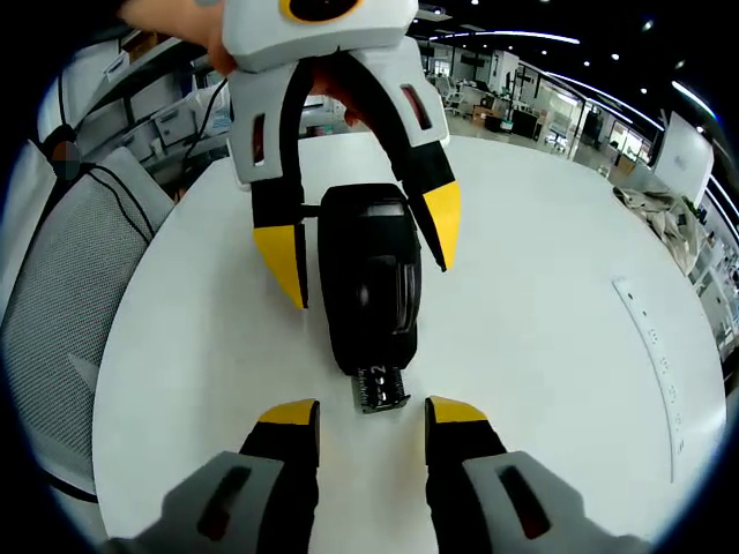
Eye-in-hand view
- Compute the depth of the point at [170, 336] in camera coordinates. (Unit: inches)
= 5.7
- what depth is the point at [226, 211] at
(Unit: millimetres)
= 253
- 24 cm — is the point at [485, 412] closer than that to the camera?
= yes
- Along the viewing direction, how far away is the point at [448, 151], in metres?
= 0.378
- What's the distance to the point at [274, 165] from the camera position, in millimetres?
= 89
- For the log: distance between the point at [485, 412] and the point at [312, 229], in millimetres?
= 209
